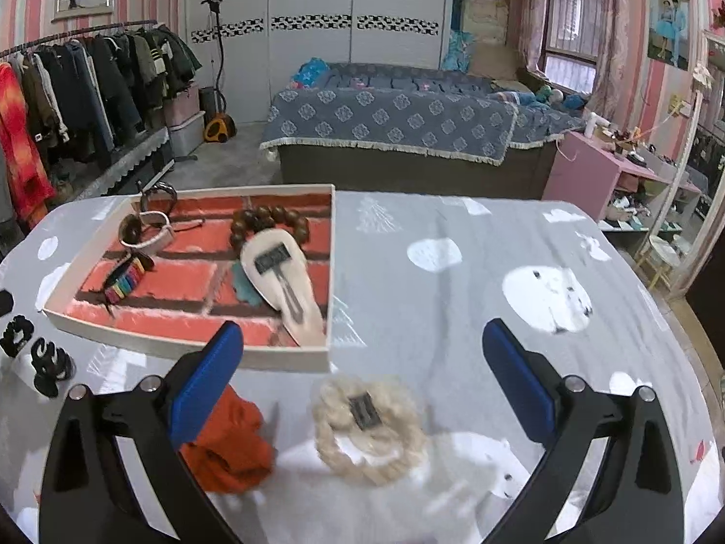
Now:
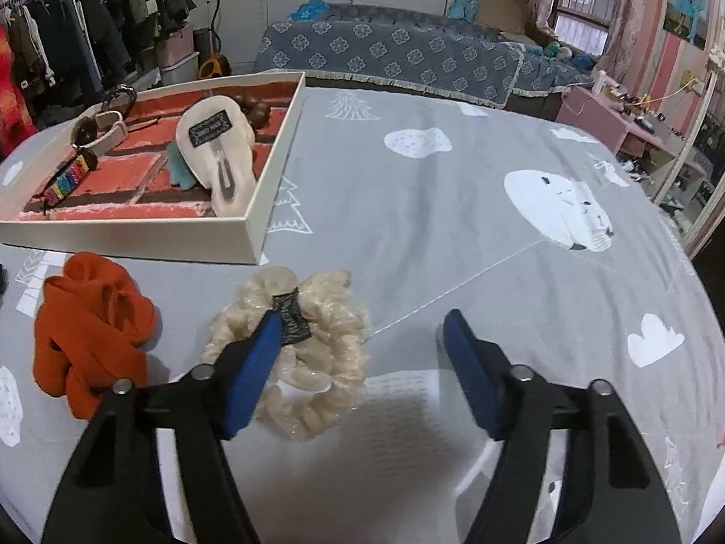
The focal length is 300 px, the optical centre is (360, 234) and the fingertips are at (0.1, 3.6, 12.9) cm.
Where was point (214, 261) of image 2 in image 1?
[295, 370]
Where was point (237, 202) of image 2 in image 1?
[307, 325]
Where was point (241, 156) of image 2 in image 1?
[302, 284]
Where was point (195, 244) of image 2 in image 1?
[282, 362]
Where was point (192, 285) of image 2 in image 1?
[281, 389]
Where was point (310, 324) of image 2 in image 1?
[380, 416]
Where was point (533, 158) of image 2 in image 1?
[528, 253]
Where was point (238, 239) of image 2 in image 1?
[319, 359]
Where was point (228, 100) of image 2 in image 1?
[283, 233]
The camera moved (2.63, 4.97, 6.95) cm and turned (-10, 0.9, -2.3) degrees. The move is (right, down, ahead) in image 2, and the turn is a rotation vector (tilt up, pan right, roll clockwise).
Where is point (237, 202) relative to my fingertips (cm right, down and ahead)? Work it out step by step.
Same point in image 1: (307, 325)
Lens distortion: too large to triangulate
Depth by eye ≈ 17.3 cm
Right of the camera ≈ -7.6 cm
Down from the camera ≈ -2.0 cm
From the fingertips = (right, down, depth) - fingertips = (-7.6, -2.0, 17.3) - (0.1, 3.6, 12.9) = (-7.7, -5.6, 4.4) cm
Between the fingers? no
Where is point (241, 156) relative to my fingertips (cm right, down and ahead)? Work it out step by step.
Same point in image 1: (302, 284)
Lens distortion: too large to triangulate
Depth by eye ≈ 18.8 cm
Right of the camera ≈ -8.1 cm
Down from the camera ≈ -5.3 cm
From the fingertips = (right, down, depth) - fingertips = (-8.1, -5.3, 18.8) - (0.1, 3.6, 12.9) = (-8.2, -8.9, 5.9) cm
Between the fingers? no
